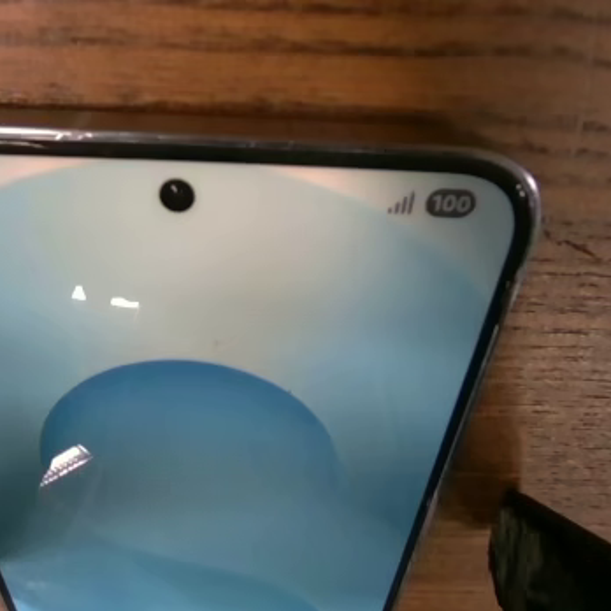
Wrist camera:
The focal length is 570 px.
> Compute the displacement from the fingertips to the phone @ (194,308) in the end-effector frame. Use mm.
5mm left, 44mm up and 11mm back
